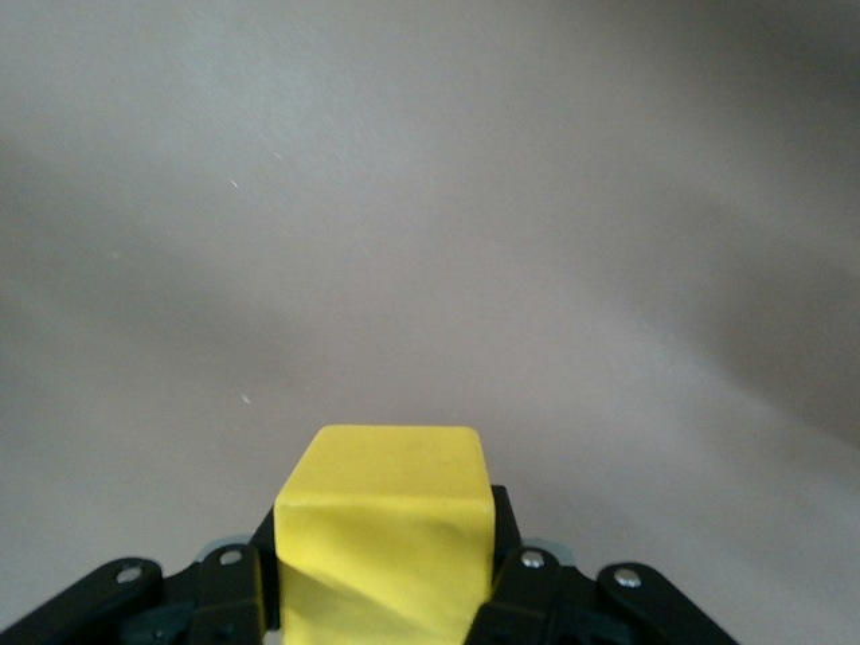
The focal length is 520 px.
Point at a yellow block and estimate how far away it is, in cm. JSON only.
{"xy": [386, 511], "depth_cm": 11.2}
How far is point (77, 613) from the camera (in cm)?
9.7
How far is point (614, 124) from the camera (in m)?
0.33
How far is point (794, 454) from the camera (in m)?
0.35
